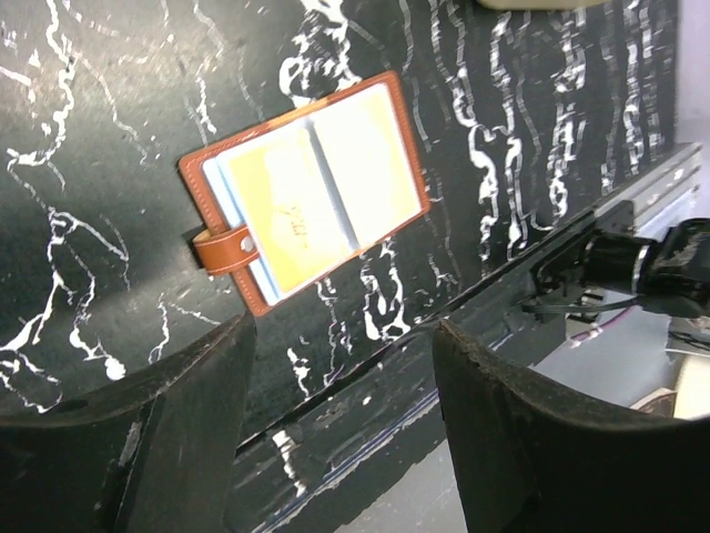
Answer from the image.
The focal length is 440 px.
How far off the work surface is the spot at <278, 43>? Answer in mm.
It's 0 mm up.
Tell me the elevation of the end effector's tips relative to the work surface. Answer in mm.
The drop is 130 mm.
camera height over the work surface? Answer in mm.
It's 247 mm up.
